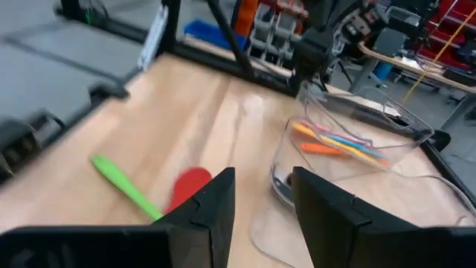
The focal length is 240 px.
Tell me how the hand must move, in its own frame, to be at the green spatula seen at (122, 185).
6.0 inches left / 4.1 inches down / 6.1 inches forward
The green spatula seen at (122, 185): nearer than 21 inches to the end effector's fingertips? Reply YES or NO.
YES
